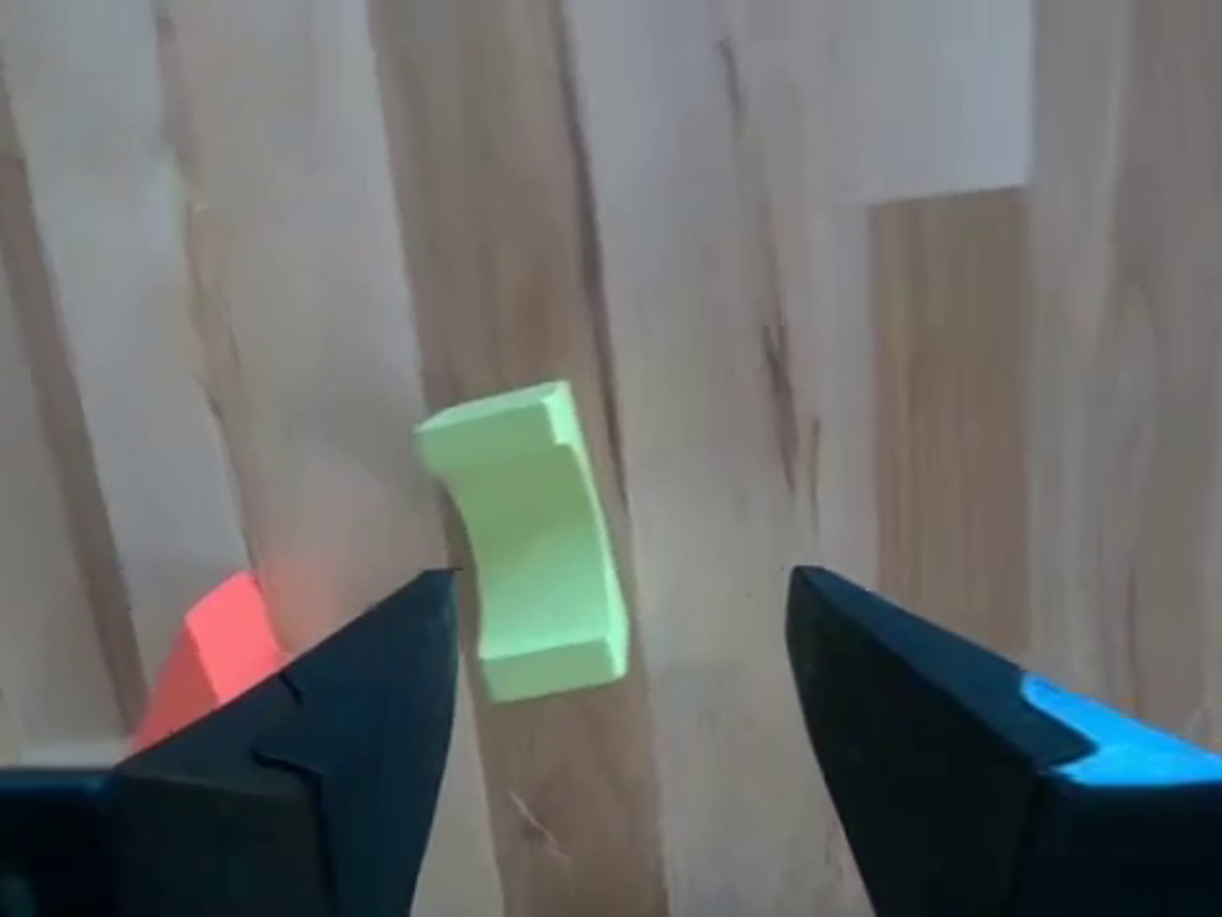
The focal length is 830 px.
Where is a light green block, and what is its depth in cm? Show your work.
Pixel: (535, 584)
Edges: (475, 560), (605, 523)
Size in the image = sqrt((605 - 475)^2 + (560 - 523)^2) = 135 px
True size ≈ 3.0 cm
Distance from the camera = focal length * true size / size in the image = 830 * 3.0 / 135 = 18.4 cm
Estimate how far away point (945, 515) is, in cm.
18.3
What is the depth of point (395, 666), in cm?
7.8
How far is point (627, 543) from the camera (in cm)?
19.4
